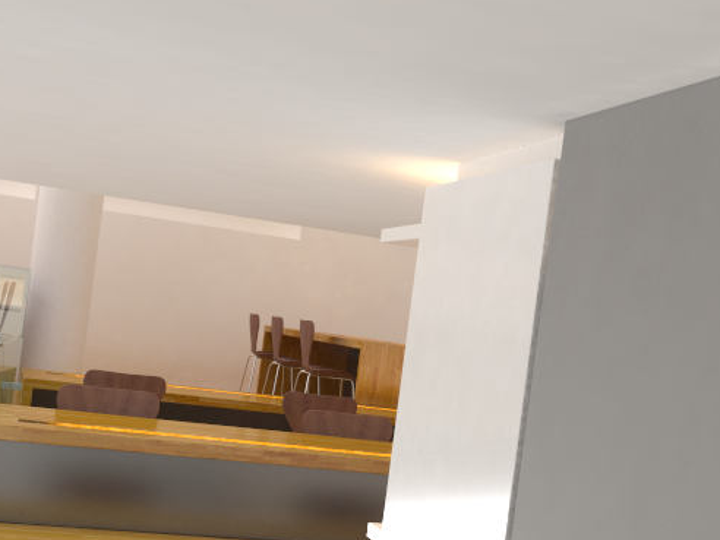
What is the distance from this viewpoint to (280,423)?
7.62 metres

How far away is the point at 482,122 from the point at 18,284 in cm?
650

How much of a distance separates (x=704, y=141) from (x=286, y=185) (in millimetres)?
1076

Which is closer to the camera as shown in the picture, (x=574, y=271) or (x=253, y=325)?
(x=574, y=271)

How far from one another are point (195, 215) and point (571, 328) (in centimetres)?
1061

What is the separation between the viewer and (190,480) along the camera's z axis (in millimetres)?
4388

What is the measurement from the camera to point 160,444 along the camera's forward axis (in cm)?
435

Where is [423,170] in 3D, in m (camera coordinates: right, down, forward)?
(0.07, -0.11, 1.47)

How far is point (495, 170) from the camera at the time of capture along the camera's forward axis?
49.2 inches

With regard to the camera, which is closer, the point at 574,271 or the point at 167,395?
the point at 574,271

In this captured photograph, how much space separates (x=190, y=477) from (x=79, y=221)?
503 cm

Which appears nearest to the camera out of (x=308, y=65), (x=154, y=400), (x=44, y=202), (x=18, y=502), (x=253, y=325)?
(x=308, y=65)

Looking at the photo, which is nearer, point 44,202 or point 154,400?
point 154,400

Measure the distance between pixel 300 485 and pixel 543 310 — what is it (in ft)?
11.6

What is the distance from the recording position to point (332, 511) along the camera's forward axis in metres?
4.51

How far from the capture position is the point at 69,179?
2233mm

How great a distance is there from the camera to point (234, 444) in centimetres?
449

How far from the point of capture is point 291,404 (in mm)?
6612

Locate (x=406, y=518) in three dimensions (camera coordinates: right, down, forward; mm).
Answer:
(46, 250, 1292)

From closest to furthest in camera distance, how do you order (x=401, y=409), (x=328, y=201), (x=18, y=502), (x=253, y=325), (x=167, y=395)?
(x=401, y=409)
(x=328, y=201)
(x=18, y=502)
(x=167, y=395)
(x=253, y=325)

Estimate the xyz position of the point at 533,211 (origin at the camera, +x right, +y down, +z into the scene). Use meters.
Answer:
(0.14, -0.05, 1.08)

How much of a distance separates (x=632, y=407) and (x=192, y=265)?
10.5 m

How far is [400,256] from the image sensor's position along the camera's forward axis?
1168 cm
